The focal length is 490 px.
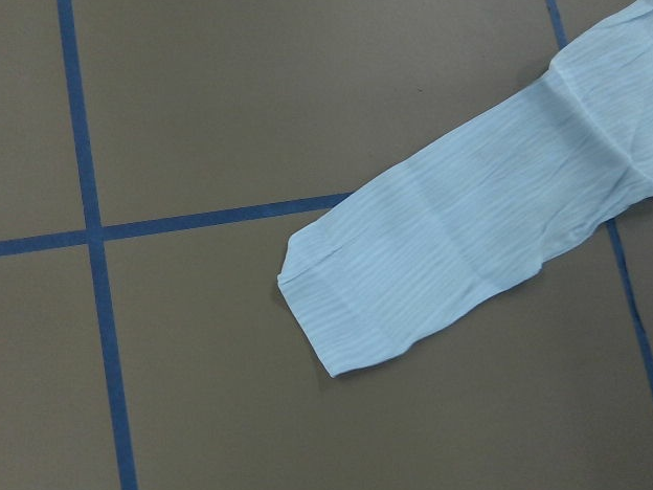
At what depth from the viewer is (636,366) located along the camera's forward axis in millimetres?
394

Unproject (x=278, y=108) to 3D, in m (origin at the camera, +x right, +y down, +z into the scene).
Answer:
(-0.036, -0.104, 0.371)

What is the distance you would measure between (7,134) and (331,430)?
0.992ft

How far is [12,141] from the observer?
1.086ft

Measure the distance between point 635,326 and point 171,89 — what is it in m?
0.413

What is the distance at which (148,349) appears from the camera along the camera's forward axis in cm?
32.7

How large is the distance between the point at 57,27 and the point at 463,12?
32.0cm

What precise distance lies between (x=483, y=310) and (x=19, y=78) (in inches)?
14.87

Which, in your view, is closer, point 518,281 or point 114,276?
point 114,276

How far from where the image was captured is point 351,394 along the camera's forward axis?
34.8cm

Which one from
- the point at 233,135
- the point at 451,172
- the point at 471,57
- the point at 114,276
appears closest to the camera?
the point at 114,276

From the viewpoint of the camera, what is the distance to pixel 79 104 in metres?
0.343

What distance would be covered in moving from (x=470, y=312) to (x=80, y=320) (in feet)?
0.916

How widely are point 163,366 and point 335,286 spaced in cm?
13.0

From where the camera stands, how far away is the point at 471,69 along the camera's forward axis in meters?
0.409

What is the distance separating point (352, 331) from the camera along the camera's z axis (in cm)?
35.1

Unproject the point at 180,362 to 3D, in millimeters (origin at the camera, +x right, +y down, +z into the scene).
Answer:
(-99, 80, 330)

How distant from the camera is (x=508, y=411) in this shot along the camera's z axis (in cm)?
36.8

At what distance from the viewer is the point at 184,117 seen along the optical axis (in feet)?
1.169

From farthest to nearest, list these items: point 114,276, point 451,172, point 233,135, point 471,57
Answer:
point 471,57 > point 451,172 > point 233,135 > point 114,276

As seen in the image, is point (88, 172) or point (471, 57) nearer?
point (88, 172)

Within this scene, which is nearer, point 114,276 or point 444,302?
point 114,276

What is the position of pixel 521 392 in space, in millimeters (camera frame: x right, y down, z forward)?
(149, 113, 372)
